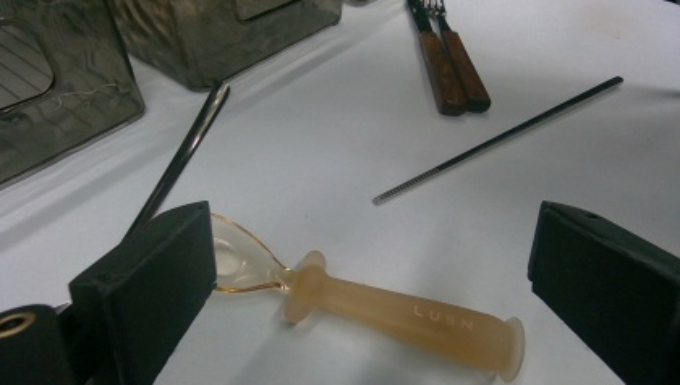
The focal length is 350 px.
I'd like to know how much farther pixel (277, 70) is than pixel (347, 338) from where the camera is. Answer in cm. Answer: 10.7 cm
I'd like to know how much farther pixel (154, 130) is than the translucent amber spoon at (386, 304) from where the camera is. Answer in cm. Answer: 6.3 cm
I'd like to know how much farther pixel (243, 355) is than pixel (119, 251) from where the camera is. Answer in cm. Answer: 5.1 cm
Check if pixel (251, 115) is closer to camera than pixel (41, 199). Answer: no
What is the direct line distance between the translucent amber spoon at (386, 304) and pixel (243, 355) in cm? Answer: 5.2 cm
